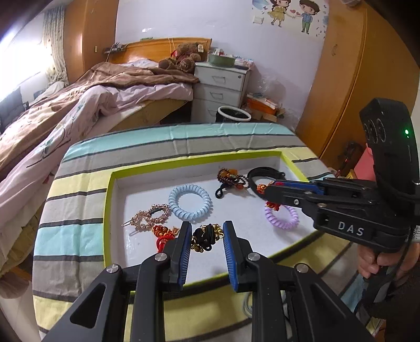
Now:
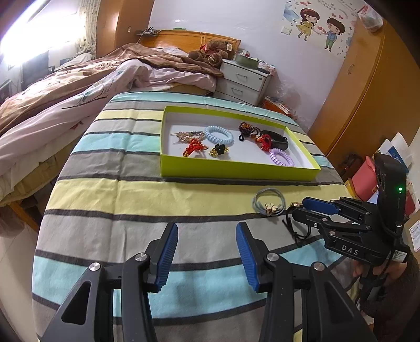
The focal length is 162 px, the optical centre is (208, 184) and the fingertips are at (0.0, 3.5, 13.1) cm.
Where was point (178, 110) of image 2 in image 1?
[130, 173]
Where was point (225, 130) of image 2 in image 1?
[198, 189]
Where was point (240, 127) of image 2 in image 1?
[219, 176]
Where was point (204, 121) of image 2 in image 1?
[169, 176]
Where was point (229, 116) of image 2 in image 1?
[202, 162]
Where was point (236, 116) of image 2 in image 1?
[211, 160]
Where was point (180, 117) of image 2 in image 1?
[137, 180]
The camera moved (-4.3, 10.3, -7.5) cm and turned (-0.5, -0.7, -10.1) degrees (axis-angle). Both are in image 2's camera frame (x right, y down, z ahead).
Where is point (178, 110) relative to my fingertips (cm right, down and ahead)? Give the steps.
Same point in image 1: (130, 173)
Lens distortion: too large to triangulate
Depth ≈ 27.7 cm
Right of the camera ≈ -5.6 cm
Down from the camera ≈ -13.8 cm
From the fingertips = (right, down, depth) - fingertips = (-5.6, -13.8, 27.7) - (0.0, 3.5, 13.1) = (-5.6, -17.3, 14.6) cm
Between the fingers? no
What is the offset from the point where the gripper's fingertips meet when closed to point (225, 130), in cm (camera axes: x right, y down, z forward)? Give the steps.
Same point in image 1: (198, 189)
Lens distortion: small
Corrected for the turn = (198, 189) rotated by (0.5, 0.7, 10.1) degrees = (199, 186)
Parallax in y = 186 - 130 = 56 px
Pixels from centre = 186 - 184 = 2 px
Depth = (focal length * move down - pixels from centre * move ahead) / parallax = (162 * 10.3 - 2 * (-7.5)) / 56 = (1668.6 - (-15)) / 56 = 1683.6 / 56 = 30.1 cm
Right of the camera ≈ 3.3 cm
Down from the camera ≈ -10.3 cm
From the fingertips = (right, down, depth) - fingertips = (3.3, -10.3, 30.1) - (0.0, 3.5, 13.1) = (3.3, -13.8, 17.0) cm
Between the fingers? no
